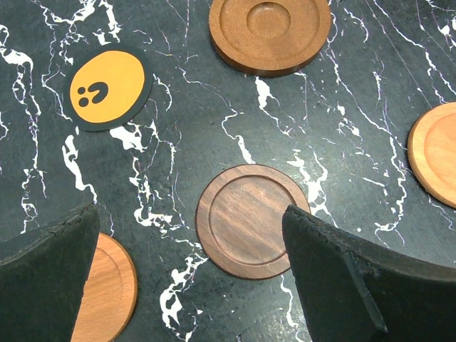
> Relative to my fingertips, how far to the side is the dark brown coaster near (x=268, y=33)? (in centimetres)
right 7.0 centimetres
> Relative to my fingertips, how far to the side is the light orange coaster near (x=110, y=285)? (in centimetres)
left 6.2 centimetres
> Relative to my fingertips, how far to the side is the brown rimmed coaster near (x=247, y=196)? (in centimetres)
right 4.4 centimetres
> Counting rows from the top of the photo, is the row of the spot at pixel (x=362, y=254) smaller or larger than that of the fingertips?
larger
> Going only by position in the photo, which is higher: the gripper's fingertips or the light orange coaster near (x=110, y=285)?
the gripper's fingertips
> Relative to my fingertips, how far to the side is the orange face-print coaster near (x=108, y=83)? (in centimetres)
left 7.7 centimetres
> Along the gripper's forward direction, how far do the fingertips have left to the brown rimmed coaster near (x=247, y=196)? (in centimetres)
6.1 centimetres
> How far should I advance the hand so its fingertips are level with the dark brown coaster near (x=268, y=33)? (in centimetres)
19.6 centimetres
